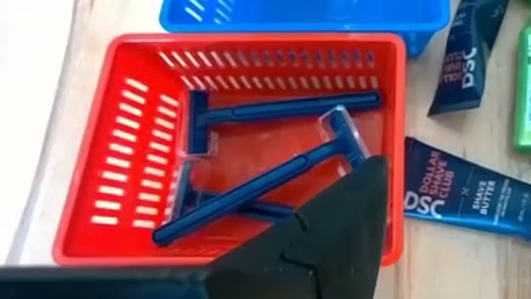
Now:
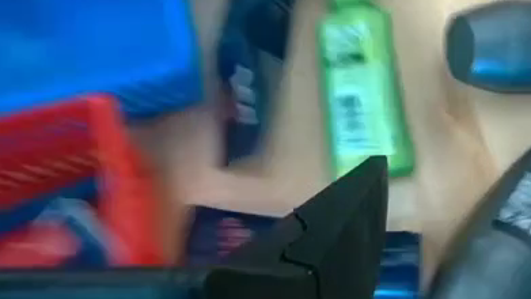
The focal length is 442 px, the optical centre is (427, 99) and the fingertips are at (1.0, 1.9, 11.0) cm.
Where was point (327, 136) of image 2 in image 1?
[518, 111]
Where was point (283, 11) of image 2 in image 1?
[500, 14]
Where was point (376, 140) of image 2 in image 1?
out of view
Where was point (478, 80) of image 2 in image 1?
out of view
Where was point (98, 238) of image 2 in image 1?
[356, 138]
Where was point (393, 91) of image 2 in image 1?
out of view
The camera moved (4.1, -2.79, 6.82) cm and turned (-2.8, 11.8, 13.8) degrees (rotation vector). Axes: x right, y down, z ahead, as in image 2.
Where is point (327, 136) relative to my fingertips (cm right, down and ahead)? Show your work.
Match in image 1: (518, 111)
Lens distortion: small
Without the rotation = (518, 111) rotated by (2.8, -11.8, -13.8) degrees = (424, 79)
Parallax in x = 424 - 327 = 97 px
Pixels from centre = 424 - 427 = -3 px
Depth = (focal length · move right - pixels from centre · move ahead) / parallax = (442 · 4.1 - (-3) · 6.82) / 97 = (1812.2 - (-20.46)) / 97 = 1832.66 / 97 = 18.9 cm
Right of the camera = (x - centre x) · depth / focal length = (327 - 427) · 18.9 / 442 = -4.3 cm
Down from the camera = (y - centre y) · depth / focal length = (136 - 99) · 18.9 / 442 = 1.6 cm
From the fingertips = (right, down, depth) - fingertips = (-4.3, 1.6, 18.9) - (1.0, 1.9, 11.0) = (-5.3, -0.3, 7.9) cm
Would the fingertips close on that exact spot? no
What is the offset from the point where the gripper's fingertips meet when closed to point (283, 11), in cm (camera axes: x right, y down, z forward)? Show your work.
Match in image 1: (500, 14)
Lens distortion: small
Without the rotation = (500, 14) rotated by (2.8, -11.8, -13.8) degrees = (384, -12)
Parallax in x = 384 - 283 = 101 px
Pixels from centre = 384 - 427 = -43 px
Depth = (focal length · move right - pixels from centre · move ahead) / parallax = (442 · 4.1 - (-43) · 6.82) / 101 = (1812.2 - (-293.26)) / 101 = 2105.46 / 101 = 20.8 cm
Right of the camera = (x - centre x) · depth / focal length = (283 - 427) · 20.8 / 442 = -6.8 cm
Down from the camera = (y - centre y) · depth / focal length = (11 - 99) · 20.8 / 442 = -4.1 cm
From the fingertips = (right, down, depth) - fingertips = (-6.8, -4.1, 20.8) - (1.0, 1.9, 11.0) = (-7.8, -6.0, 9.8) cm
Would the fingertips close on that exact spot? no
